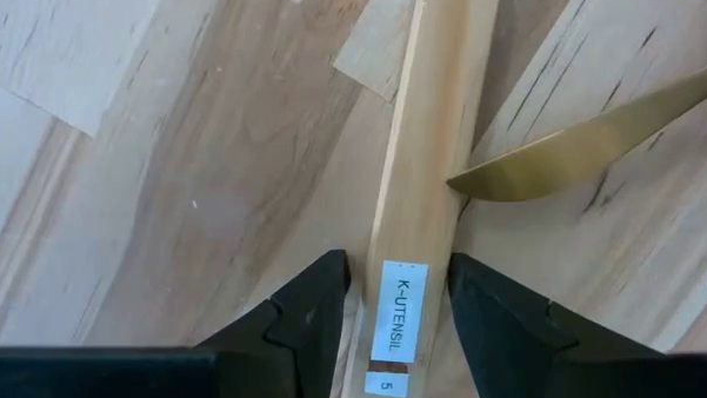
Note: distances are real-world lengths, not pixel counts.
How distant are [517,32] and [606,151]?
0.104 feet

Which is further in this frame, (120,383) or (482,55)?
(482,55)

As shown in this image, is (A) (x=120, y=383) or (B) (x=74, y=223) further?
(B) (x=74, y=223)

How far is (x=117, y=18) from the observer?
0.082 m

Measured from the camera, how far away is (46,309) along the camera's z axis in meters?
0.097

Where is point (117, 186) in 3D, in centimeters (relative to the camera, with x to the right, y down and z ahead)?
(-5.6, -0.3, 9.0)

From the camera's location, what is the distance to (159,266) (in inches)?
3.72

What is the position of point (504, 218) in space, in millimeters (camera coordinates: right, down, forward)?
(36, 5, 89)

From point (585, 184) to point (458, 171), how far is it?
0.033m

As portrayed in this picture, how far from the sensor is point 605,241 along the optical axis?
92 mm

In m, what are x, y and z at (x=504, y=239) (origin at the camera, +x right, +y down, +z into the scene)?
(0.036, 0.010, 0.091)

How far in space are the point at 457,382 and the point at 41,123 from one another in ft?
0.394

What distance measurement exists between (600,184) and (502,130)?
1.11 inches

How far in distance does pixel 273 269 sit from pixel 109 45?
2.42 inches

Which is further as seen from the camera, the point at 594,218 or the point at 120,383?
the point at 594,218

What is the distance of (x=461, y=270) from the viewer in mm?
90

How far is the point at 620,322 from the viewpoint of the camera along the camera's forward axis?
0.318 ft

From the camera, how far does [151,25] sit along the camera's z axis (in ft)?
0.270

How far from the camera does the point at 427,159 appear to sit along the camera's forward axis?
0.268ft

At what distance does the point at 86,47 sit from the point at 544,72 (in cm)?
10.0

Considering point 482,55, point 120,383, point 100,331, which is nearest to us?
point 120,383

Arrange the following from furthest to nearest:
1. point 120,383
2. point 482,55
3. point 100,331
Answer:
point 100,331 > point 482,55 > point 120,383

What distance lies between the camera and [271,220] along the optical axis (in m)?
0.091
